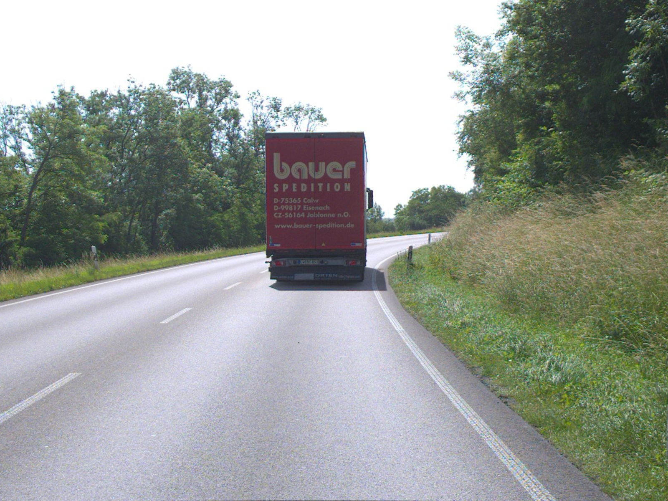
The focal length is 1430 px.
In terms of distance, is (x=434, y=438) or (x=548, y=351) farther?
(x=548, y=351)

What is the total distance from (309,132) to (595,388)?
23.5 m

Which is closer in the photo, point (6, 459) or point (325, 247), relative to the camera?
point (6, 459)

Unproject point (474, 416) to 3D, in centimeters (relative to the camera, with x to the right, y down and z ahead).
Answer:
(114, 134, 1162)

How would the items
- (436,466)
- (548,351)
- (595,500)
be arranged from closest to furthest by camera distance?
(595,500)
(436,466)
(548,351)

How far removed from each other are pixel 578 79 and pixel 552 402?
20930 mm

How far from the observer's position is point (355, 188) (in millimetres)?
35777

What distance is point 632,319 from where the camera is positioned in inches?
690

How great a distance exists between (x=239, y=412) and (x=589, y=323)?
995 cm

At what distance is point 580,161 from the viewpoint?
3981 cm

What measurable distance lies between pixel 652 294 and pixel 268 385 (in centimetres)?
581

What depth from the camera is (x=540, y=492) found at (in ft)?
27.5

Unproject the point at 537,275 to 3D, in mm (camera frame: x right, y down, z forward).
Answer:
(3613, 447, 25486)

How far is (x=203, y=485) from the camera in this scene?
28.0ft

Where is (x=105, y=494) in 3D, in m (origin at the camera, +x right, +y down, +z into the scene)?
(-1.32, 1.40, 8.24)

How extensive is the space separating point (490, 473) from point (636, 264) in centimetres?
898

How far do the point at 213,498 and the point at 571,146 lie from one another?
3210cm

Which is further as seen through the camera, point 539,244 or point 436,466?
point 539,244

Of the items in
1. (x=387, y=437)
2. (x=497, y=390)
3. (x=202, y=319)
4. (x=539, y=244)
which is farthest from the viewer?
(x=539, y=244)

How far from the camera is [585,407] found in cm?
1225

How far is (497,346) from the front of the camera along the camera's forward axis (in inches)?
686

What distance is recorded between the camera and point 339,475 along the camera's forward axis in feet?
28.9

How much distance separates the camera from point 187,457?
944cm
